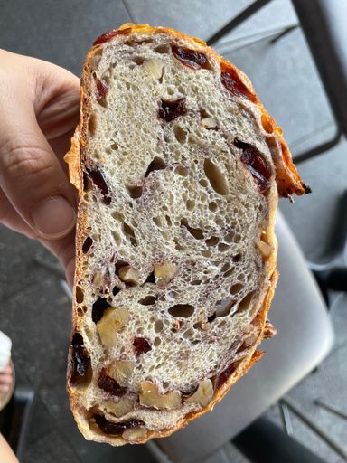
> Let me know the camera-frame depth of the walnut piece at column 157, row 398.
31.3 cm
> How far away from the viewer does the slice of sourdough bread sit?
31.1 cm
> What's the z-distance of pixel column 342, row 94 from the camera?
44.2 cm
